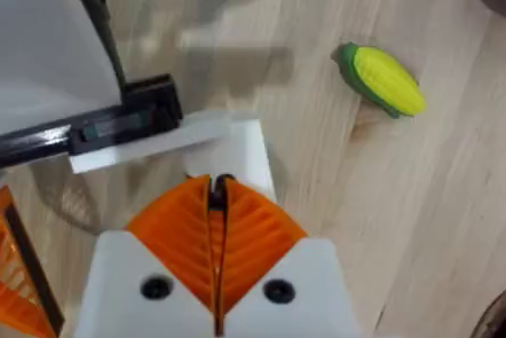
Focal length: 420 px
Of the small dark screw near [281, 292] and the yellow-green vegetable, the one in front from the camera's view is the small dark screw.
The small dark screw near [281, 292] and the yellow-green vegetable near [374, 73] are 26.5 cm apart.
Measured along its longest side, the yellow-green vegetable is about 8.9 cm.
